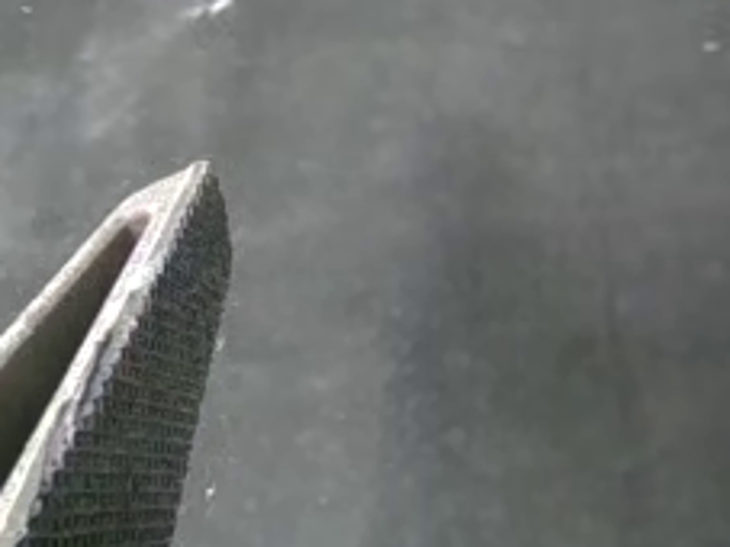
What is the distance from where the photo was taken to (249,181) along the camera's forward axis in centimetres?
21.2

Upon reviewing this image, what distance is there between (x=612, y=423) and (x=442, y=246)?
4.6cm

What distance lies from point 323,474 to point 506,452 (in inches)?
1.30

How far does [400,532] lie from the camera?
18.5cm

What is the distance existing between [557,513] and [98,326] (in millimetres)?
107

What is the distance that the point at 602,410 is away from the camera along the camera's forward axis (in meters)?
0.18

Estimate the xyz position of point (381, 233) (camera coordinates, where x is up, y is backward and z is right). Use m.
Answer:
(0.008, -0.202, 0.004)

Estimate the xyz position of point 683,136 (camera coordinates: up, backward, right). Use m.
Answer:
(0.027, -0.195, 0.062)

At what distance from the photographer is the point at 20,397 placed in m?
0.09

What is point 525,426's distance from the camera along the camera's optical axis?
0.18m

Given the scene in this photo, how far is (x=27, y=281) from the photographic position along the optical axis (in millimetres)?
215

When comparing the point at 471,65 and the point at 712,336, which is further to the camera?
the point at 471,65

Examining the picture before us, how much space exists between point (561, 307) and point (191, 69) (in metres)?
0.09

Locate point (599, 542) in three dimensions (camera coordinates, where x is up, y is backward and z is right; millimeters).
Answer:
(-46, -177, 41)

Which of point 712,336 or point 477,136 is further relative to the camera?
point 477,136

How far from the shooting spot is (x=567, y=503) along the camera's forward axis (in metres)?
0.18

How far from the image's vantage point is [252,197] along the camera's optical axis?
0.21 m

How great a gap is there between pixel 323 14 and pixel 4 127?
70 millimetres

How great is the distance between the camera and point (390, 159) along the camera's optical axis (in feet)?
0.68

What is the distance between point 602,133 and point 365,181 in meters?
0.05
